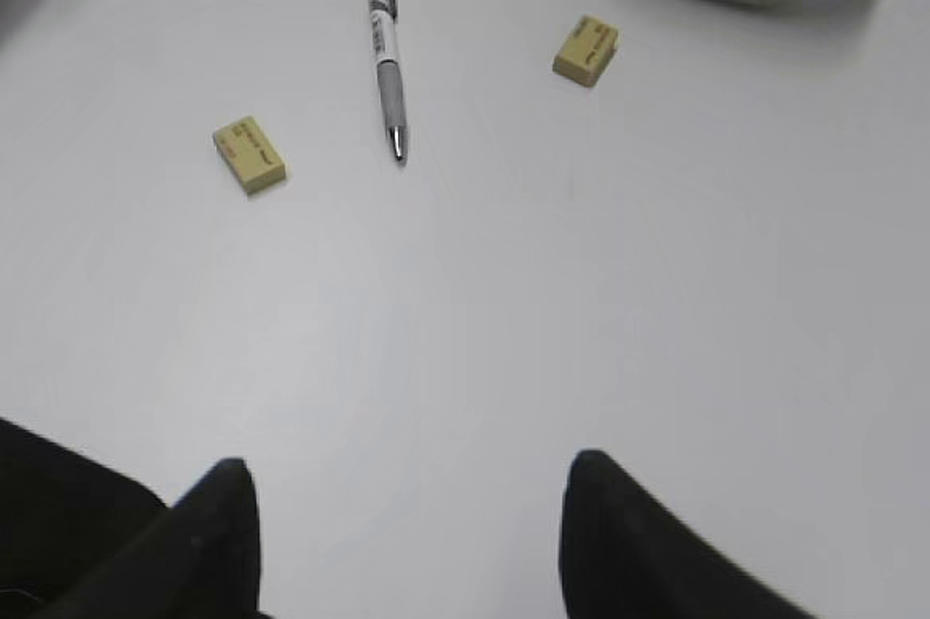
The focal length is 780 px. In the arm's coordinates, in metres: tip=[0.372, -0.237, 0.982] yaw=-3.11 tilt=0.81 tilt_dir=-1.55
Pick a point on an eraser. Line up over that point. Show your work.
Eraser: at (249, 153)
Spot straight below the gripper: (401, 603)
Error right in the image ~ -0.070 m
Error up in the image ~ 0.198 m
Image right, in the arm's axes = (cos(yaw), sin(yaw)) = (cos(-3.11), sin(-3.11)) = (-1.000, -0.032)
Image up, in the arm's axes = (-sin(yaw), cos(yaw)) = (0.032, -1.000)
Move = error right * image right + error up * image up = -0.070 * (-1.000, -0.032) + 0.198 * (0.032, -1.000) = (0.076, -0.196) m
Goal = tip + move = (0.372, -0.237) + (0.076, -0.196) = (0.448, -0.433) m
Length of the move = sqrt(0.076**2 + (-0.196)**2) = 0.210 m
Lined up already (within 0.02 m)? 0.210 >= 0.02, so no
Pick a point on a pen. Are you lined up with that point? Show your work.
Pen: at (390, 73)
Spot straight below the gripper: (401, 603)
Error right in the image ~ -0.004 m
Error up in the image ~ 0.247 m
Image right, in the arm's axes = (cos(yaw), sin(yaw)) = (cos(-3.11), sin(-3.11)) = (-1.000, -0.032)
Image up, in the arm's axes = (-sin(yaw), cos(yaw)) = (0.032, -1.000)
Move = error right * image right + error up * image up = -0.004 * (-1.000, -0.032) + 0.247 * (0.032, -1.000) = (0.012, -0.247) m
Goal = tip + move = (0.372, -0.237) + (0.012, -0.247) = (0.384, -0.484) m
Length of the move = sqrt(0.012**2 + (-0.247)**2) = 0.247 m
Lined up (within 0.02 m)? 0.247 >= 0.02, so no
